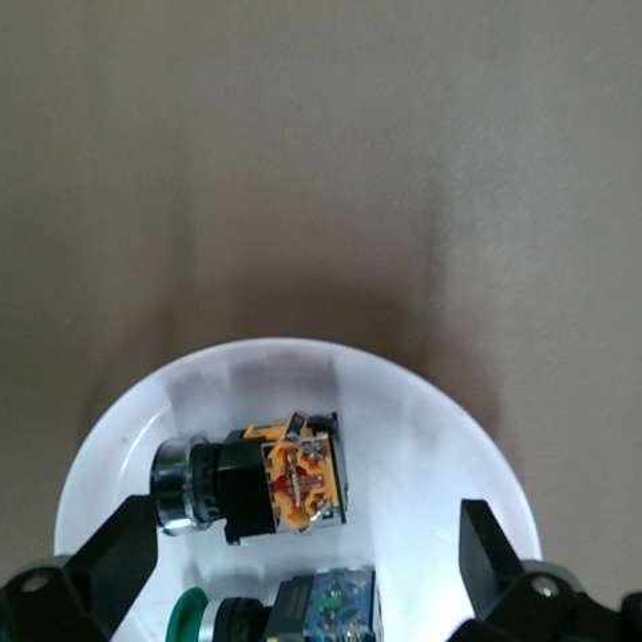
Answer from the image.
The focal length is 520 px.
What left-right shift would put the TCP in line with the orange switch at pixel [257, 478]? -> From here, 1.9 cm to the left.
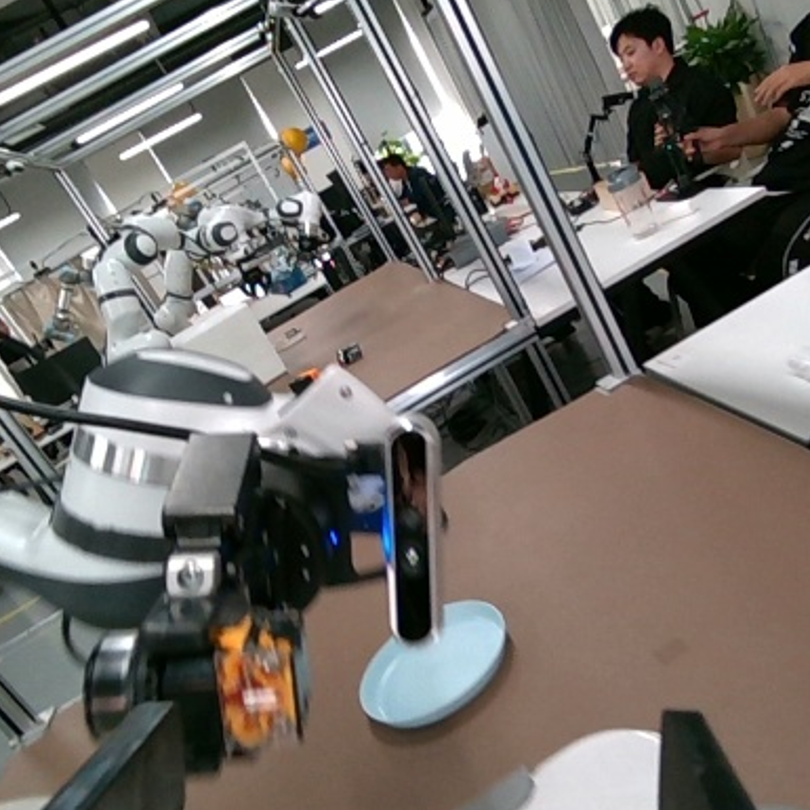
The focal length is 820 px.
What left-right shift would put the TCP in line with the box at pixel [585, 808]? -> From here, 7.4 cm to the right.
